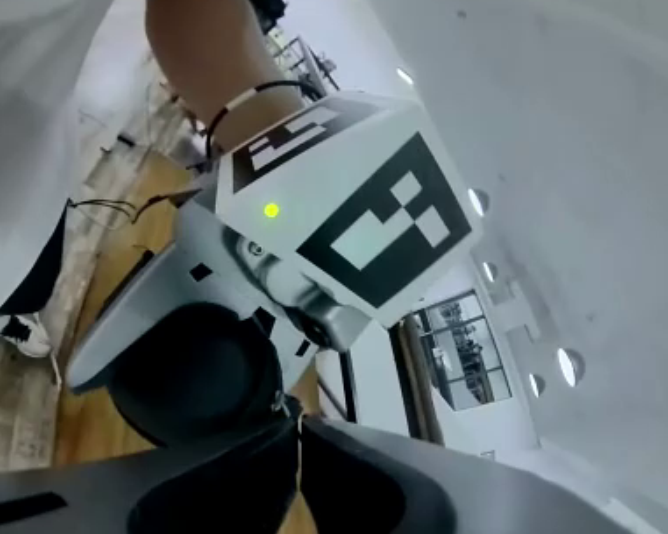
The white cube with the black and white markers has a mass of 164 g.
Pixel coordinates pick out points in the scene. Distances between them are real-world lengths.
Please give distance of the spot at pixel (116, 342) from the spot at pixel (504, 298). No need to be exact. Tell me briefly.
That's roughly 275 inches.
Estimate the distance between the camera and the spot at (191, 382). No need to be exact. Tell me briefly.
5 inches from the camera.
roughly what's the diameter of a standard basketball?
A standard men's basketball is about 24 cm across.
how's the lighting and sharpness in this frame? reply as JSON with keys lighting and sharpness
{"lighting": "bright indoor, ceiling lights on", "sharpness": "somewhat soft"}
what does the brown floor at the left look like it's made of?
It looks like wood.
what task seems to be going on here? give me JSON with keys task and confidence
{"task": "someone handling or showing a second gripper-like device with a marker cube on it; exact goal unclear", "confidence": "low"}
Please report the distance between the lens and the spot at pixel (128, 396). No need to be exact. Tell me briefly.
The depth is 4 inches.
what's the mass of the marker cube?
The marker cube has a mass of 164 g.
